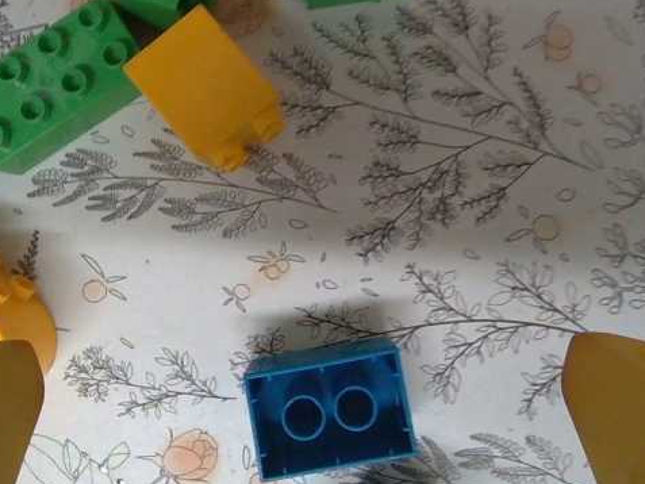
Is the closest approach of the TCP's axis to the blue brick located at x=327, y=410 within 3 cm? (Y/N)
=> N
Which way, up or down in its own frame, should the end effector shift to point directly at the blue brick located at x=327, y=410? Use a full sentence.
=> To aim directly at the blue brick located at x=327, y=410, the end effector must shift, in its own frame, down.
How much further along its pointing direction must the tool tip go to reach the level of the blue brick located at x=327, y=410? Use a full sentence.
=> In the gripper's forward direction, the gap from the tips to the blue brick located at x=327, y=410 measures 0.05 m.
